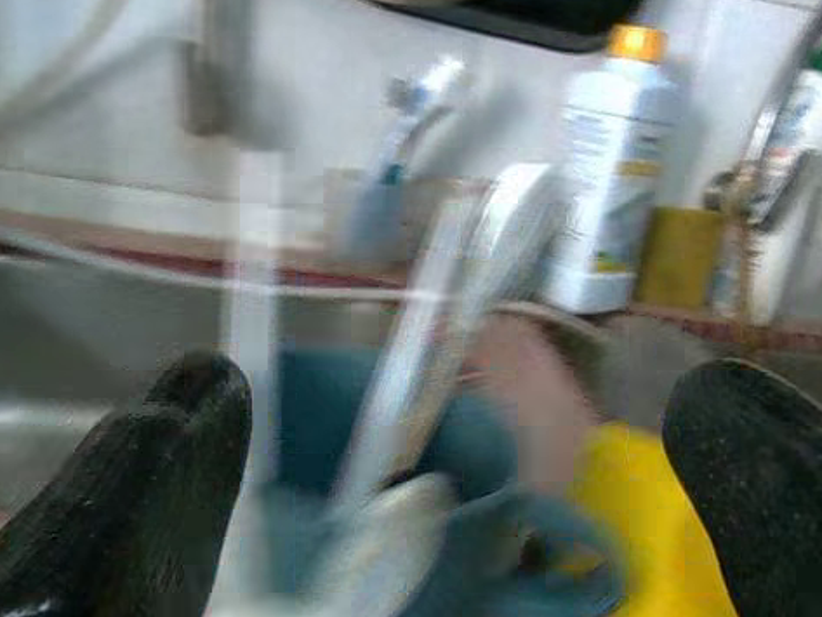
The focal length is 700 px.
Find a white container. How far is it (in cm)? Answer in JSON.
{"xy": [621, 115], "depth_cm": 53.5}
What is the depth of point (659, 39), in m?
0.543
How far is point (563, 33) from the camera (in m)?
0.576
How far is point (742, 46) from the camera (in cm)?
62.3
